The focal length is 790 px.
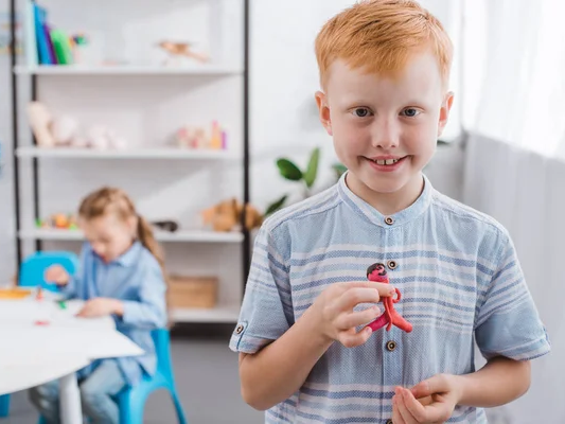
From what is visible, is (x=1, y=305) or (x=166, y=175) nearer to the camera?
(x=1, y=305)

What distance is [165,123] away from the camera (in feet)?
13.9

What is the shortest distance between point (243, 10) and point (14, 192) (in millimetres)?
1607

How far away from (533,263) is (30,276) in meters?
1.76

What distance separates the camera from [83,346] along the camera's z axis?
76.5 inches

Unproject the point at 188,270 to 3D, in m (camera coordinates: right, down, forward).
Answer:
(-0.52, 0.33, 4.35)

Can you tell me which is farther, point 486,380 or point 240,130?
point 240,130

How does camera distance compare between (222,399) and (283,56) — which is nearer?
(222,399)

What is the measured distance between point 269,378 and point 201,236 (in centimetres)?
316

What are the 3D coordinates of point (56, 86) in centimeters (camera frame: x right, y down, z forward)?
(-123, -68, 427)

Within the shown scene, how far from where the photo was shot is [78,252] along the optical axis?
440 centimetres

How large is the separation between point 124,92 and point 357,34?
11.7 feet

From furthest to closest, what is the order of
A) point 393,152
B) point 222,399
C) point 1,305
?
point 222,399
point 1,305
point 393,152

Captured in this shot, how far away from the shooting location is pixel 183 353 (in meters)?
3.96

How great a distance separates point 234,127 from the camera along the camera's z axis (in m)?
4.24

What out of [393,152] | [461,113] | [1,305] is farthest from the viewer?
[461,113]

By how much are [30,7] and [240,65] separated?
1076 mm

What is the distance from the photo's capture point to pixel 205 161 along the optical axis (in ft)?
14.0

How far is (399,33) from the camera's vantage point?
33.3 inches

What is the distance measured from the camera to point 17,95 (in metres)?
4.30

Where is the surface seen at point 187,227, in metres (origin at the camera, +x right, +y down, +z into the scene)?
(-0.52, 0.08, 4.30)

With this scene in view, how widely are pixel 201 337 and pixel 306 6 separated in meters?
1.85

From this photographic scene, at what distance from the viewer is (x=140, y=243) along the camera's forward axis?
8.64ft
